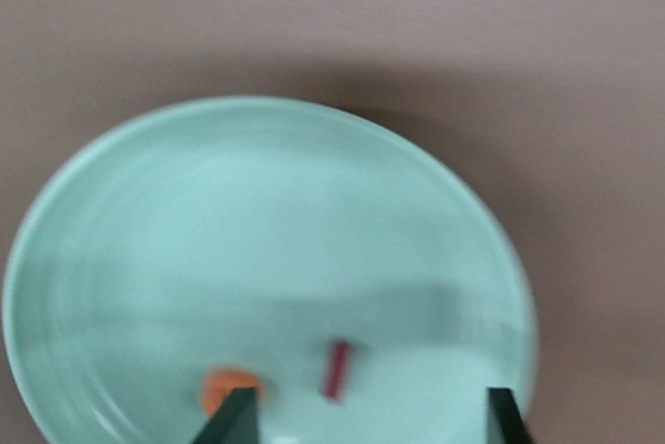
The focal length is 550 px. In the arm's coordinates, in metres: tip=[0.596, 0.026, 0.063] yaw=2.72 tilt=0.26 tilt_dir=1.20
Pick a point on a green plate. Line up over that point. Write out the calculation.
Green plate: at (162, 214)
Going straight down, the gripper lands at: (378, 304)
Error right in the picture ≈ -0.082 m
Error up in the picture ≈ 0.041 m
Picture right, in the arm's axes = (cos(yaw), sin(yaw)) = (cos(2.72), sin(2.72)) = (-0.912, 0.409)
Picture up, in the arm's axes = (-sin(yaw), cos(yaw)) = (-0.409, -0.912)
Move = error right × picture right + error up × picture up = -0.082 × (-0.912, 0.409) + 0.041 × (-0.409, -0.912) = (0.058, -0.071) m
Target = tip + move = (0.596, 0.026) + (0.058, -0.071) = (0.654, -0.045) m
Distance to move = √(0.058² + (-0.071)²) = 0.092 m
Lined up before the move (within 0.02 m)? 0.092 ≥ 0.02, so no
